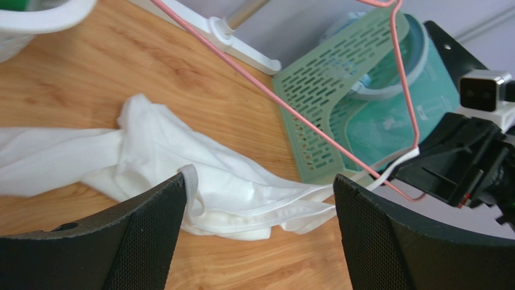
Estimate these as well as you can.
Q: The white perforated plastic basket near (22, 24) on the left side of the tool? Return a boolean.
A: True
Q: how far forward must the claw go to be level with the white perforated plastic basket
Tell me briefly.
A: Something like 5.9 cm.
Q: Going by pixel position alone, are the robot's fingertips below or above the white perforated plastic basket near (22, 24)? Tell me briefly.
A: The robot's fingertips appear below the white perforated plastic basket near (22, 24) in the photo.
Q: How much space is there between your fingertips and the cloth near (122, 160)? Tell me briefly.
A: Looks like 13.4 cm.
